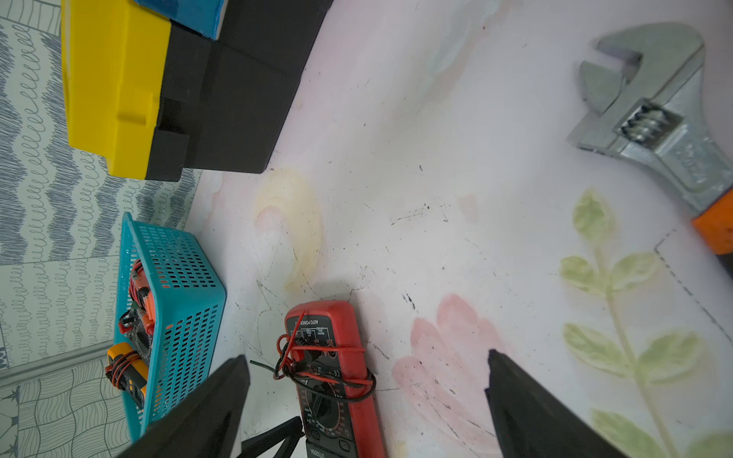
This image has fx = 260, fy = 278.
Question: The basket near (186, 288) closer than 20 cm to the fingertips? Reply YES or NO.
Answer: NO

Question: Along the approach axis only, how far from the fingertips to the red multimeter?
Answer: Around 6.6 cm forward.

Question: Gripper-frame vertical error to the red multimeter?
Answer: You need 16.2 cm down.

Question: What lateral correction lines the TCP up with the red multimeter?
Answer: Around 2.1 cm left.

